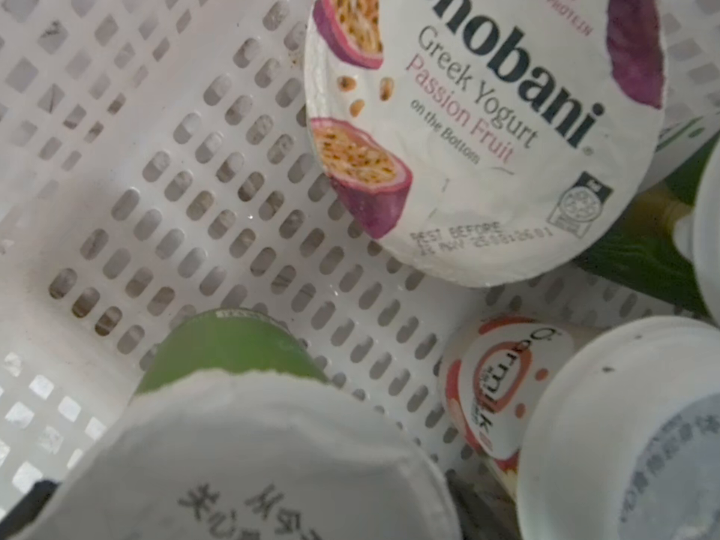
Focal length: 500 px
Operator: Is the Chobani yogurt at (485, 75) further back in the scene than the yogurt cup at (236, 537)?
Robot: yes
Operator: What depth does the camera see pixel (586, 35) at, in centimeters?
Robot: 13.3 centimeters
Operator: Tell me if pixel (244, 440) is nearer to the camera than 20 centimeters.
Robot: yes
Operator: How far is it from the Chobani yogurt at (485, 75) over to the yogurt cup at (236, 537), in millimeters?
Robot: 107 millimeters
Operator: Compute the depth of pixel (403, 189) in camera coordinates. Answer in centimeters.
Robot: 12.8 centimeters
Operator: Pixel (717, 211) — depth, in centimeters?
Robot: 13.7 centimeters
